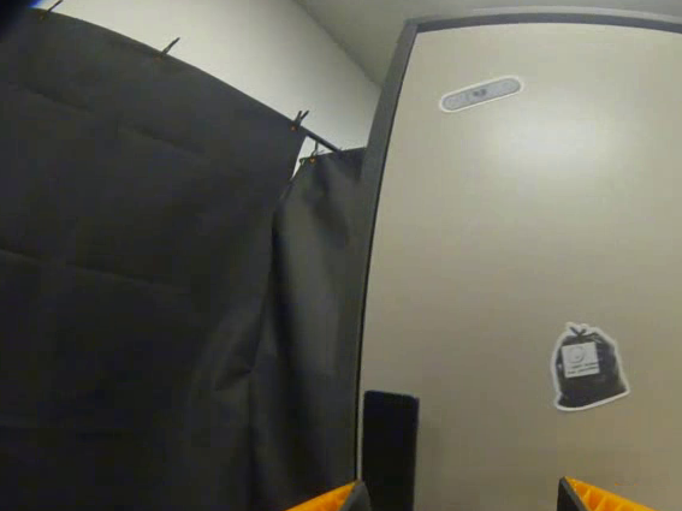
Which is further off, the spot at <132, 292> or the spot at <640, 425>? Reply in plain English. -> Depth comparison of the spot at <132, 292> and the spot at <640, 425>: the farther is the spot at <132, 292>.
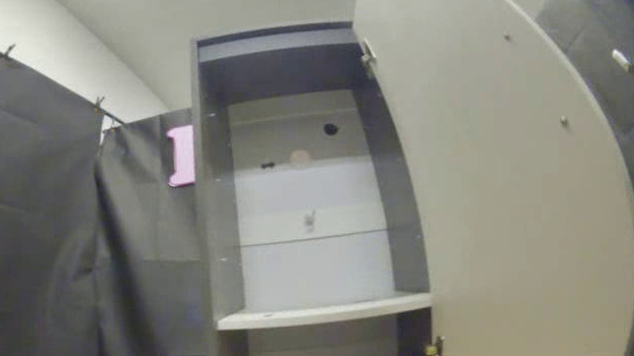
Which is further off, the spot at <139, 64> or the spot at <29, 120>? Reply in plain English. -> Depth comparison of the spot at <139, 64> and the spot at <29, 120>: the farther is the spot at <139, 64>.
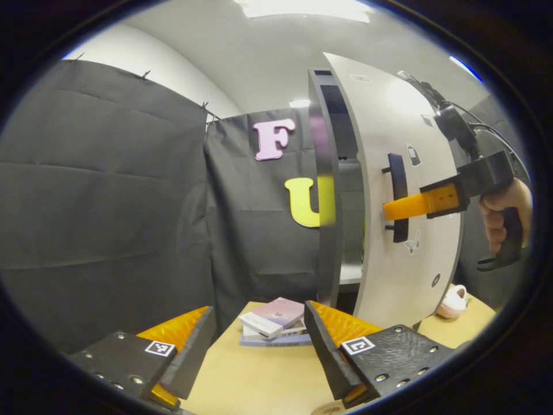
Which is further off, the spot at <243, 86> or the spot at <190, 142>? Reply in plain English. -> Depth comparison of the spot at <243, 86> and the spot at <190, 142>: the farther is the spot at <243, 86>.
